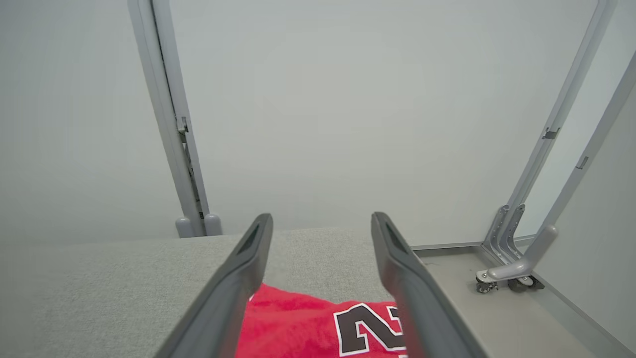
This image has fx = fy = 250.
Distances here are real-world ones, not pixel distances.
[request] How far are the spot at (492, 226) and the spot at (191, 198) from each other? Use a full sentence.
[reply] distance from the spot at (492, 226) to the spot at (191, 198) is roughly 0.976 m
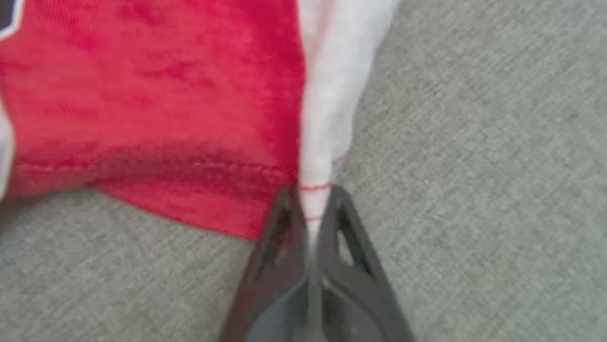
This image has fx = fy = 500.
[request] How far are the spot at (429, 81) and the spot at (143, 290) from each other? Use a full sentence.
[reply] distance from the spot at (429, 81) to the spot at (143, 290) is roughly 0.077 m
